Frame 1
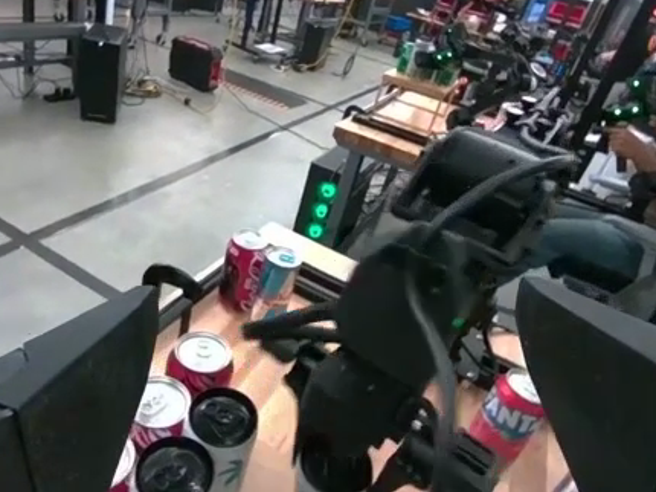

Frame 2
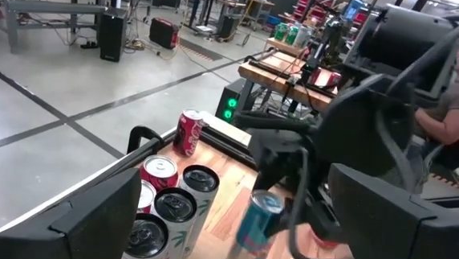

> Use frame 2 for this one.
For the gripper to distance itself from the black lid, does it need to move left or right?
Right.
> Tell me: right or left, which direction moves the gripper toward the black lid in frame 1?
Left.
